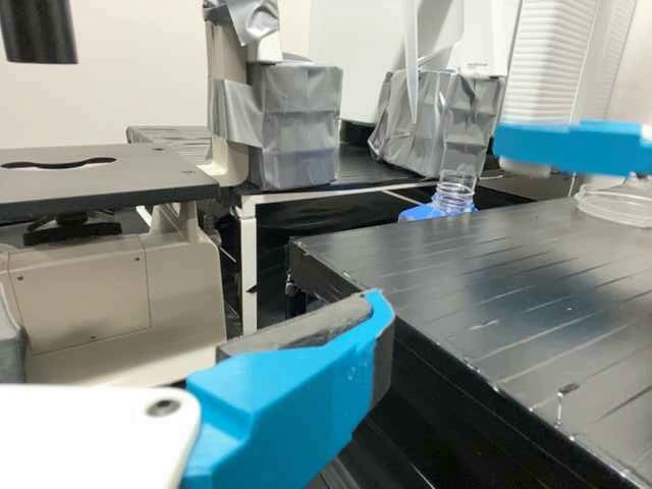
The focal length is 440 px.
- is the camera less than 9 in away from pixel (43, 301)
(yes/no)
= no
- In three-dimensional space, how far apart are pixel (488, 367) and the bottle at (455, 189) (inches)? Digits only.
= 10
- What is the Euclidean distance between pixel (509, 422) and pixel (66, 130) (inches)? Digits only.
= 35
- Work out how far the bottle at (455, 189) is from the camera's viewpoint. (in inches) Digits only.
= 16
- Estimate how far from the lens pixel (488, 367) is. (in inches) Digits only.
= 7
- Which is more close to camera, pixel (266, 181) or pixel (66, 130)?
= pixel (266, 181)
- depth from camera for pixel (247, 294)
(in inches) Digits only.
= 18
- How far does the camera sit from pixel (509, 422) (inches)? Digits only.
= 7
